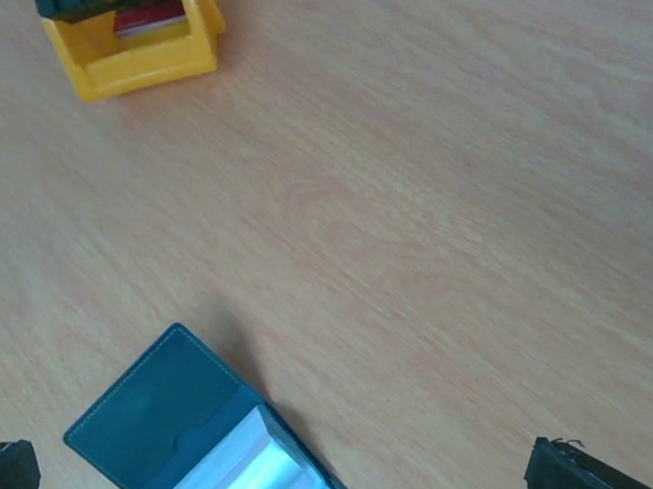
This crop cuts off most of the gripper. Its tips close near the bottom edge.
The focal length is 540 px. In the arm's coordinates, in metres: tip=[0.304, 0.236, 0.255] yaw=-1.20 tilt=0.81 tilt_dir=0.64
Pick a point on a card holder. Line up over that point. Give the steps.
Card holder: at (180, 400)
Going straight down, the gripper lands at: (391, 462)
Error right in the image ≈ -0.125 m
Error up in the image ≈ 0.037 m
Image right, in the arm's axes = (cos(yaw), sin(yaw)) = (cos(-1.20), sin(-1.20)) = (0.362, -0.932)
Image up, in the arm's axes = (-sin(yaw), cos(yaw)) = (0.932, 0.362)
Move = error right × image right + error up × image up = -0.125 × (0.362, -0.932) + 0.037 × (0.932, 0.362) = (-0.011, 0.130) m
New position = tip + move = (0.304, 0.236) + (-0.011, 0.130) = (0.293, 0.366) m
Length of the move = √((-0.011)² + 0.130²) = 0.130 m
Already lined up (within 0.02 m)? 0.130 ≥ 0.02, so no
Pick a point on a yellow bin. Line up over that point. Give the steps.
Yellow bin: at (106, 65)
Going straight down, the gripper lands at: (391, 462)
Error right in the image ≈ -0.195 m
Error up in the image ≈ 0.293 m
Image right, in the arm's axes = (cos(yaw), sin(yaw)) = (cos(-1.20), sin(-1.20)) = (0.362, -0.932)
Image up, in the arm's axes = (-sin(yaw), cos(yaw)) = (0.932, 0.362)
Move = error right × image right + error up × image up = -0.195 × (0.362, -0.932) + 0.293 × (0.932, 0.362) = (0.202, 0.288) m
New position = tip + move = (0.304, 0.236) + (0.202, 0.288) = (0.506, 0.524) m
Length of the move = √(0.202² + 0.288²) = 0.352 m
Already lined up (within 0.02 m)? 0.352 ≥ 0.02, so no
